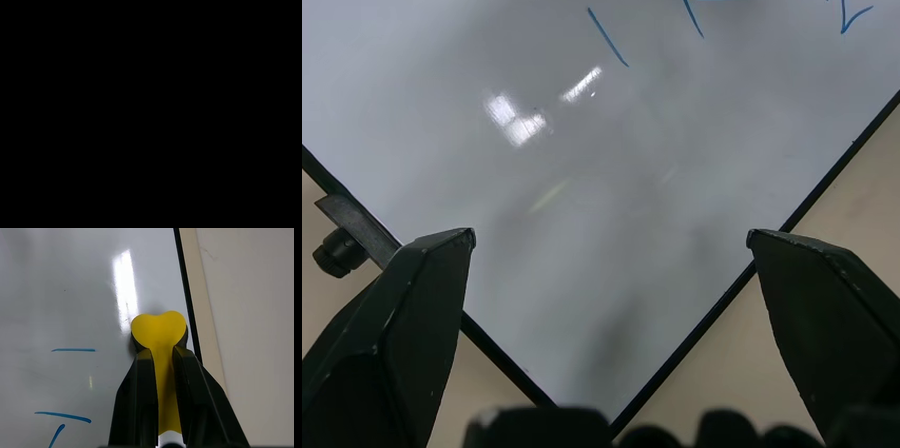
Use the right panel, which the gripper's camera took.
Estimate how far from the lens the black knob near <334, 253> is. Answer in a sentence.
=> Along the camera's viewing axis, the black knob near <334, 253> is 0.124 m out.
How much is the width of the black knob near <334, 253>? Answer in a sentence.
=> The span of the black knob near <334, 253> from edge to edge is 0.014 m.
